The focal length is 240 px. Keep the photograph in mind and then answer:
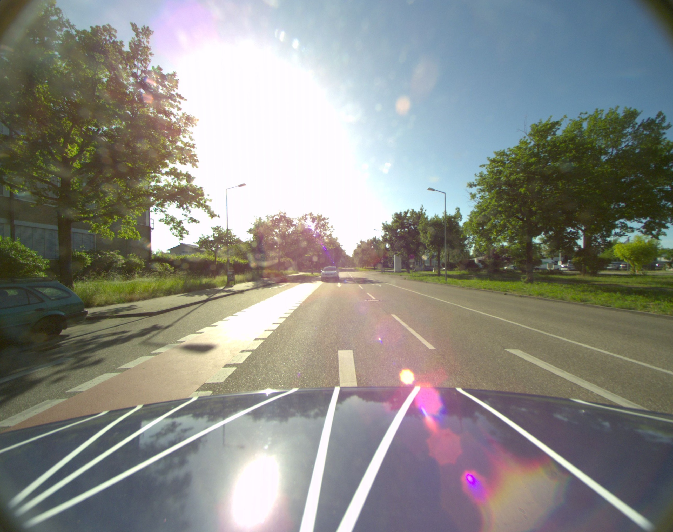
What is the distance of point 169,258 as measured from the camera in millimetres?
24976

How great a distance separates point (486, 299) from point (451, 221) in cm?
1602

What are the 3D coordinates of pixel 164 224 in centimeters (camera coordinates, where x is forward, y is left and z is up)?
(1528, 1122, 283)

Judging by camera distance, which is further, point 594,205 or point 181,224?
point 181,224

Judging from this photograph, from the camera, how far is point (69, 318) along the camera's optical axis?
5.94 m

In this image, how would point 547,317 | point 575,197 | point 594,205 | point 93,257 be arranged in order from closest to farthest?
point 547,317, point 594,205, point 575,197, point 93,257

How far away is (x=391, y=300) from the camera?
11346 millimetres

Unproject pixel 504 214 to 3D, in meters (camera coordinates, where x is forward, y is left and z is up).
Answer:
(13.83, -9.77, 3.13)

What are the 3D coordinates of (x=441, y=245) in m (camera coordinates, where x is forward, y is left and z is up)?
(26.80, -11.77, 2.66)

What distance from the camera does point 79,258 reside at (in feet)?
48.4

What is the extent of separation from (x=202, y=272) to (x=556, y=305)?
27.9 metres

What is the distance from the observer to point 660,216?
17.1 m

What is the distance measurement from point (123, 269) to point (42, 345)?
70.4ft

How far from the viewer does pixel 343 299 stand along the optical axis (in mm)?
11722

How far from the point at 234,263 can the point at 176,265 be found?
855cm

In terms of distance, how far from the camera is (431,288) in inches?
691

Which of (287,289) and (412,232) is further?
(412,232)

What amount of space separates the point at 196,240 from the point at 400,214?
29.2 meters

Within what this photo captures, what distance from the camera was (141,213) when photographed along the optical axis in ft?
44.6

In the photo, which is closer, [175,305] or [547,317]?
[547,317]

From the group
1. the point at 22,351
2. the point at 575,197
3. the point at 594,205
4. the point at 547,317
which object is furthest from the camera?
the point at 575,197

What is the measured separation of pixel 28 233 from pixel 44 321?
1719 centimetres

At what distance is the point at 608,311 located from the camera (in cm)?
860
